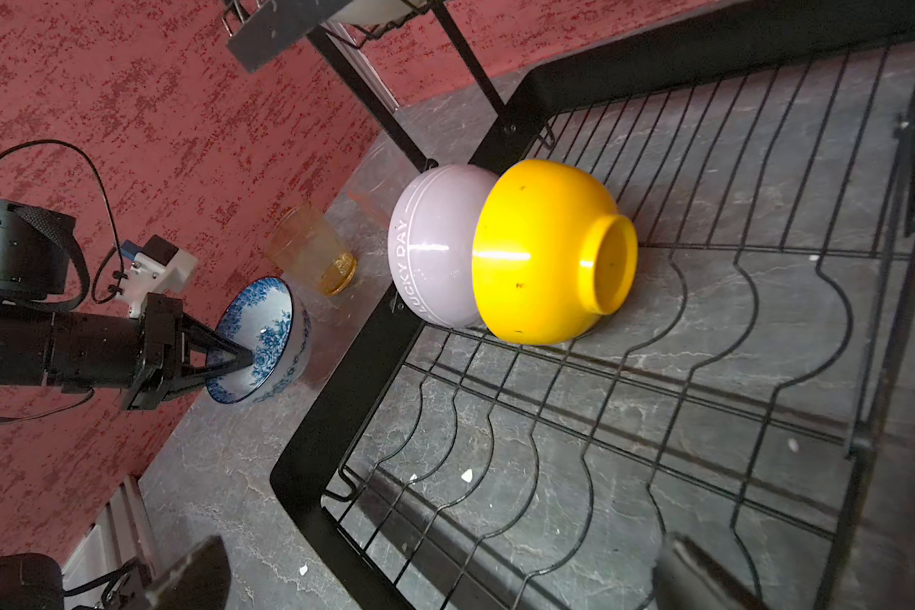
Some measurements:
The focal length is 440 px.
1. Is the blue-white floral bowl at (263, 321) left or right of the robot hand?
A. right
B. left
B
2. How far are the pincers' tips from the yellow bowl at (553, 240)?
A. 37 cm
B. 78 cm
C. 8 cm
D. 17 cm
D
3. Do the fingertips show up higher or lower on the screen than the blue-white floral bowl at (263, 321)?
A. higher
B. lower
B
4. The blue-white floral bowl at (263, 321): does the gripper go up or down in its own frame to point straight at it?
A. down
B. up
A
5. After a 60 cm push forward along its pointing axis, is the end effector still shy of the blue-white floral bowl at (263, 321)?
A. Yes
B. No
B
